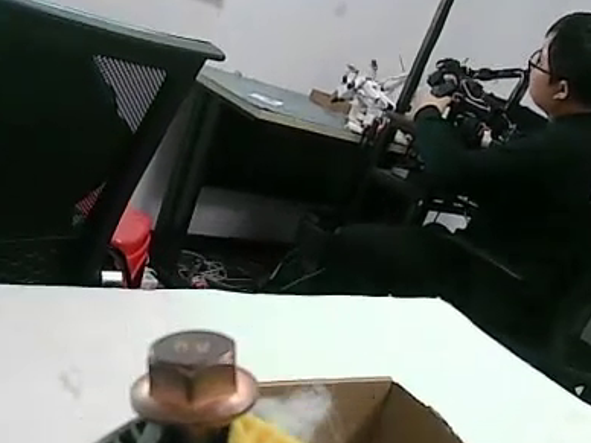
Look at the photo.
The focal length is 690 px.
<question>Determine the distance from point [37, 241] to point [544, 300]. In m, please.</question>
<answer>1.2 metres</answer>
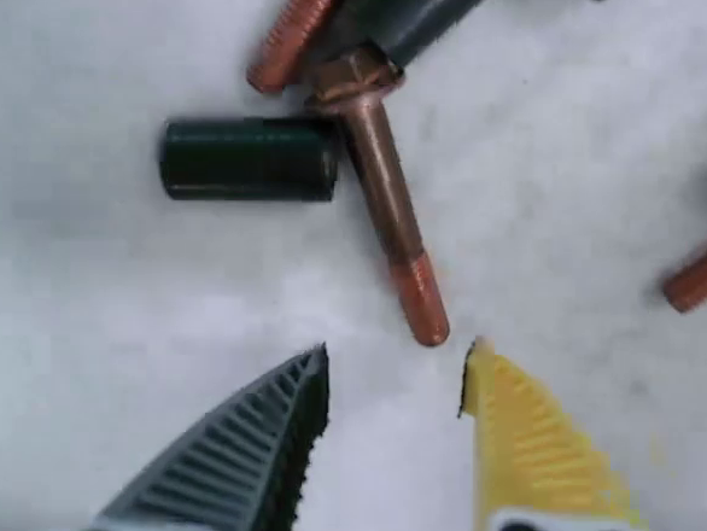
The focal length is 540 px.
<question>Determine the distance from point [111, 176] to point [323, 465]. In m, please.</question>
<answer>0.1 metres</answer>
